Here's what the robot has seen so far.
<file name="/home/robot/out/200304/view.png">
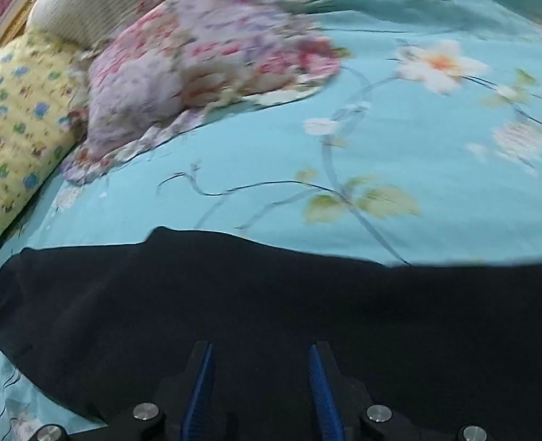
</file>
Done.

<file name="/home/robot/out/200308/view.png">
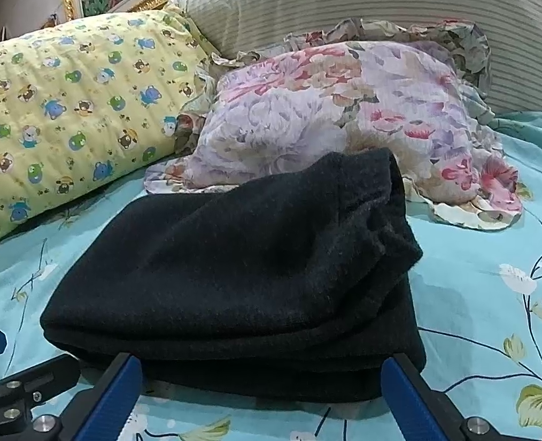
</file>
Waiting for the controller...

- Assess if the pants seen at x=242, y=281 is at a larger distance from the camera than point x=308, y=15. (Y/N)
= N
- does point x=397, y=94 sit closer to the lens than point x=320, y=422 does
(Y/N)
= N
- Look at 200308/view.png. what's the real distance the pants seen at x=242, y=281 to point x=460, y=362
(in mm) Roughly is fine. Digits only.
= 136
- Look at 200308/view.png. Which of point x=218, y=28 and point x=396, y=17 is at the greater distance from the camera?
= point x=218, y=28
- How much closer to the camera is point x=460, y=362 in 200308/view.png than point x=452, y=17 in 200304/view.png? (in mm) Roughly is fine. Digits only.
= 175
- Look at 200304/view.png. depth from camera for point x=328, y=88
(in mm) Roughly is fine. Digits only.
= 357
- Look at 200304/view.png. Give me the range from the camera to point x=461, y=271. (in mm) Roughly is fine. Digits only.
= 144
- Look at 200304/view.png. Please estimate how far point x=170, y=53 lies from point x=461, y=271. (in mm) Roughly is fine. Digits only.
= 446
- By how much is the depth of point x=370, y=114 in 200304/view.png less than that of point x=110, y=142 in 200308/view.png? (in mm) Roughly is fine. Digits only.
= 133
